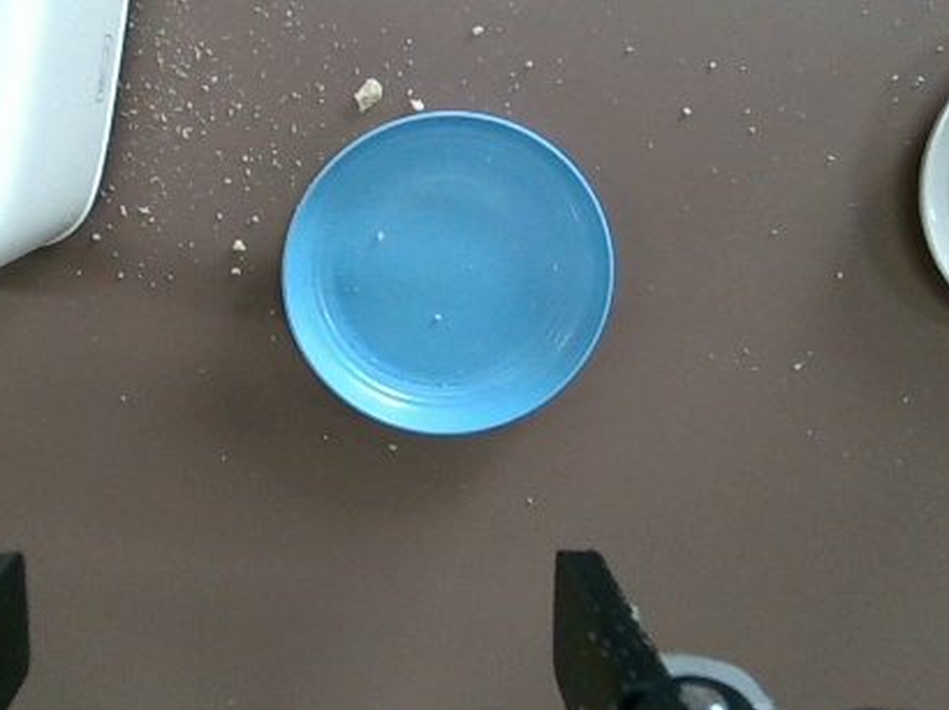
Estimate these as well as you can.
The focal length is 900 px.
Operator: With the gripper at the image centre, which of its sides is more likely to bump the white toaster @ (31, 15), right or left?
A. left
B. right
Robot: A.
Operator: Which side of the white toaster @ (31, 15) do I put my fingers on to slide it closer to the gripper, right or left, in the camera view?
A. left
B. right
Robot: A.
